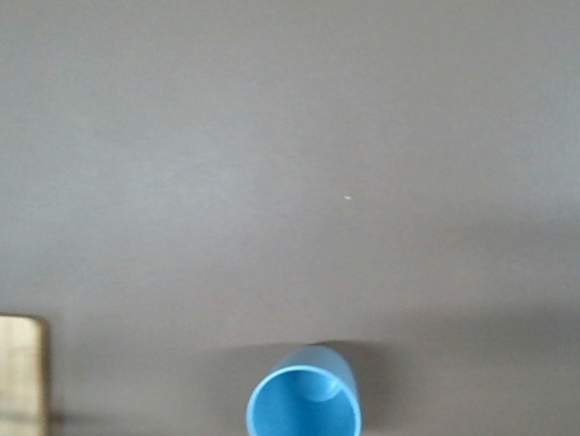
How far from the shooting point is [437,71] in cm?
44.4

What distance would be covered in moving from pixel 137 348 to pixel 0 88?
258 millimetres

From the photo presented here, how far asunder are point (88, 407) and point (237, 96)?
313mm

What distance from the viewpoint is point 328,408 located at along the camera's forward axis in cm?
45.0

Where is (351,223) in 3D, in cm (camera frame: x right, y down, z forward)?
(5.2, 0.5, 45.7)

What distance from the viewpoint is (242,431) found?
475 mm

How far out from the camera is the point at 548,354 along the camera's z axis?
43.5cm

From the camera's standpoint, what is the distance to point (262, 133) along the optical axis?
0.466 meters

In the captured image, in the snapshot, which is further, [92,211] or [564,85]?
[92,211]

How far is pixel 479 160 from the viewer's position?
0.441 m

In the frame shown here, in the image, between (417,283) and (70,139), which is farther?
(70,139)

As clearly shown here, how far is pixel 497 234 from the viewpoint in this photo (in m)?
0.440

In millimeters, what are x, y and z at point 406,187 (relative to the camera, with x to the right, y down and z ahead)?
(98, -25, 450)

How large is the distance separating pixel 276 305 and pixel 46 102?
268 millimetres

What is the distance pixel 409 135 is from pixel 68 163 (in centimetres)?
29.7

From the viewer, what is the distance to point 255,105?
466mm

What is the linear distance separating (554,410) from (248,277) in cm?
28.7

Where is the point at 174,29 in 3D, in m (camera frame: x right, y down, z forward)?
(-0.096, -0.156, 0.474)

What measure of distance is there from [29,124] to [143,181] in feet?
0.375

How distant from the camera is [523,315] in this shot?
43.8 centimetres

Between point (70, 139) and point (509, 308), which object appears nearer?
point (509, 308)
